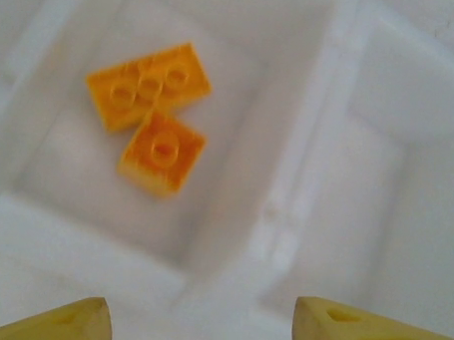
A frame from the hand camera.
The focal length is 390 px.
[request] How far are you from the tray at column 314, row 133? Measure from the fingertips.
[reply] about 10.6 centimeters
